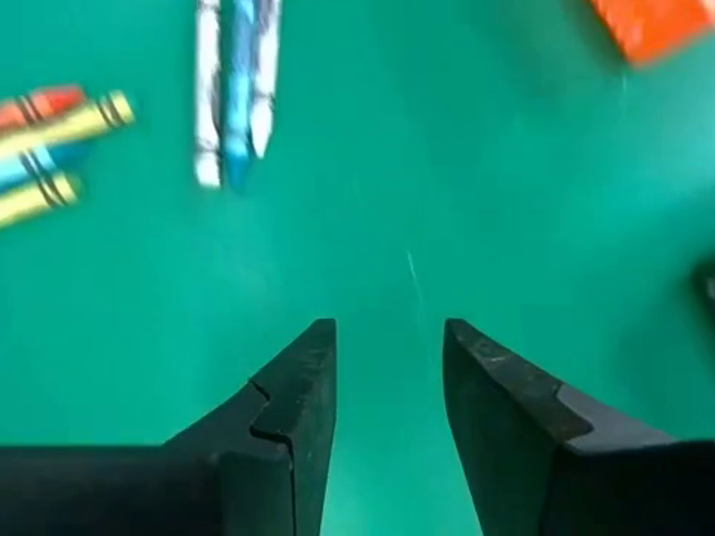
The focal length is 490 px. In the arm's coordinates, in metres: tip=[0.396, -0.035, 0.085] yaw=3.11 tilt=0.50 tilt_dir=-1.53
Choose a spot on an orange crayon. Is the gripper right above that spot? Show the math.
Orange crayon: at (26, 110)
Going straight down, the gripper lands at: (389, 338)
Offset right in the picture: about -0.146 m
Offset up in the picture: about 0.090 m
Picture right, in the arm's axes = (cos(yaw), sin(yaw)) = (cos(3.11), sin(3.11)) = (-1.000, 0.032)
Picture up, in the arm's axes = (-sin(yaw), cos(yaw)) = (-0.032, -1.000)
Move = offset right * picture right + offset up * picture up = -0.146 * (-1.000, 0.032) + 0.090 * (-0.032, -1.000) = (0.143, -0.095) m
Goal = tip + move = (0.396, -0.035) + (0.143, -0.095) = (0.539, -0.130) m
Distance to move = sqrt(0.143^2 + (-0.095)^2) = 0.172 m
Lined up (within 0.02 m)? 0.172 >= 0.02, so no
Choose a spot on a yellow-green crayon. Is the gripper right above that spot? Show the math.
Yellow-green crayon: at (106, 113)
Going straight down, the gripper lands at: (389, 338)
Offset right in the picture: about -0.113 m
Offset up in the picture: about 0.088 m
Picture right, in the arm's axes = (cos(yaw), sin(yaw)) = (cos(3.11), sin(3.11)) = (-1.000, 0.032)
Picture up, in the arm's axes = (-sin(yaw), cos(yaw)) = (-0.032, -1.000)
Move = offset right * picture right + offset up * picture up = -0.113 * (-1.000, 0.032) + 0.088 * (-0.032, -1.000) = (0.110, -0.092) m
Goal = tip + move = (0.396, -0.035) + (0.110, -0.092) = (0.506, -0.127) m
Distance to move = sqrt(0.110^2 + (-0.092)^2) = 0.143 m
Lined up (within 0.02 m)? 0.143 >= 0.02, so no
